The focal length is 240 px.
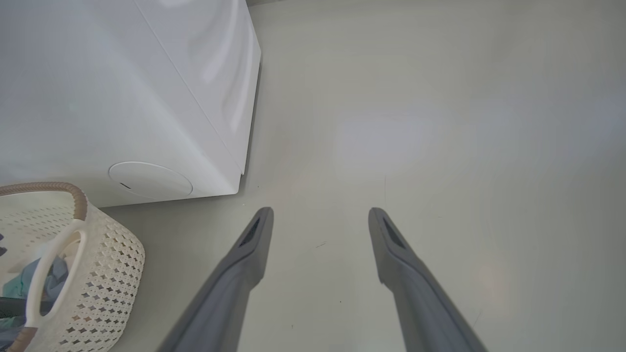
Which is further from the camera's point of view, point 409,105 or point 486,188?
point 409,105

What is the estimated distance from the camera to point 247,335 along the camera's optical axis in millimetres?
301

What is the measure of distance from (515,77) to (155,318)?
73.9 cm

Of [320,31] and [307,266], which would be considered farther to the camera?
[320,31]

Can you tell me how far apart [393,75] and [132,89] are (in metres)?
0.459

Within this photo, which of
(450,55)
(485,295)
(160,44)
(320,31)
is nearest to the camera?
(160,44)

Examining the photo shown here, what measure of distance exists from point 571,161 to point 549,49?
29.4cm

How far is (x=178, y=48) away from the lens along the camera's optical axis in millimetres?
254

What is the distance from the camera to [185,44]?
0.877 ft

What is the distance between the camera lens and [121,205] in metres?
0.404

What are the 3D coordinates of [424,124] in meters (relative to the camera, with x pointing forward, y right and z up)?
(0.424, 0.199, 0.088)

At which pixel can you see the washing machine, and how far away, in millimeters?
(122, 97), 216 millimeters

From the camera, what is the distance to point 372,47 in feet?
1.834

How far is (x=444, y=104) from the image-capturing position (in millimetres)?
441

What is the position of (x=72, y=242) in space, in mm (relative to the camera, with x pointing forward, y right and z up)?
(250, -265, -75)

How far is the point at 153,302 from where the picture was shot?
339 mm

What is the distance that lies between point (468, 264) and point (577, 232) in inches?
6.16

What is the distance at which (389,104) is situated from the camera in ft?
1.508
